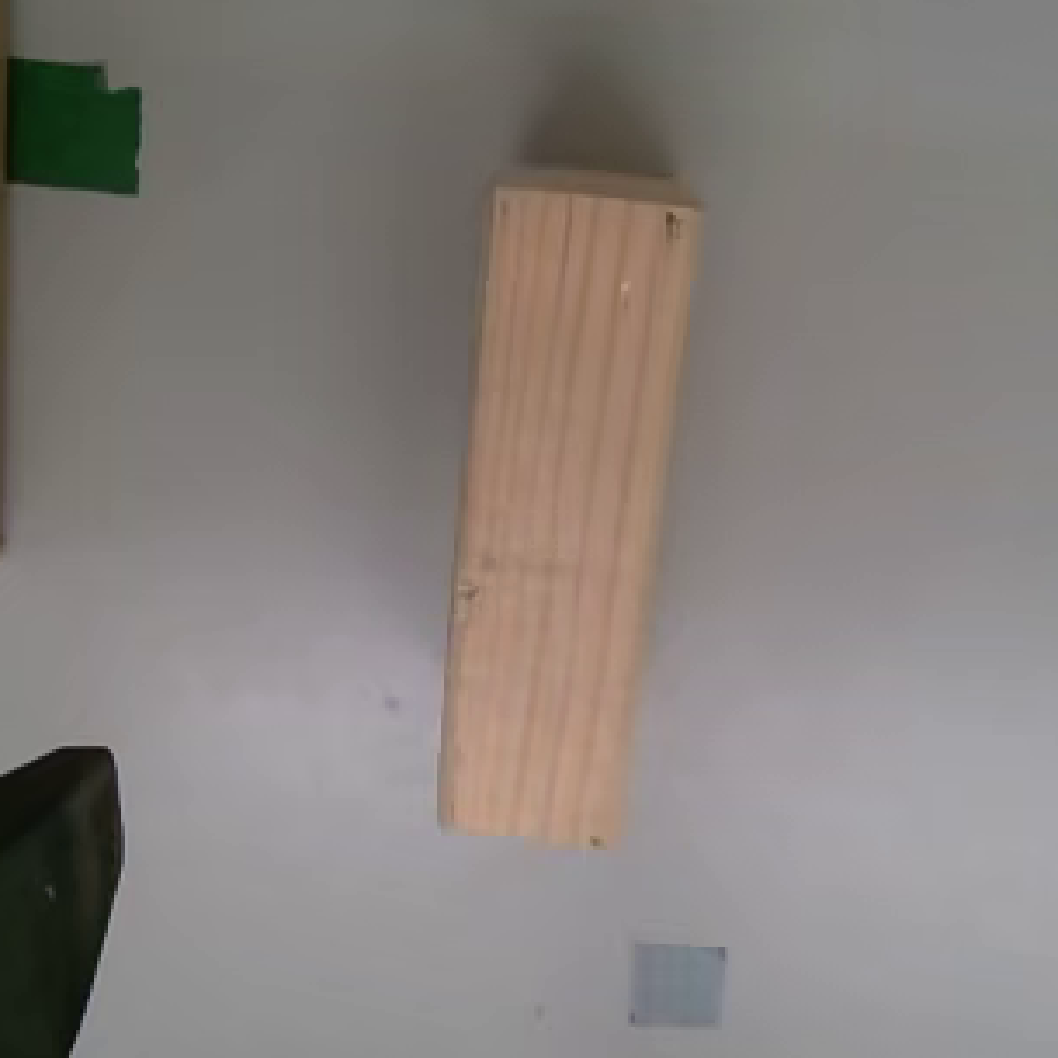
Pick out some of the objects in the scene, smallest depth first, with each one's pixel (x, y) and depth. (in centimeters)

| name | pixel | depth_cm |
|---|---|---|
| wooden block | [587, 282] | 23.2 |
| green tape piece | [67, 130] | 28.9 |
| gray square sticker | [671, 983] | 35.1 |

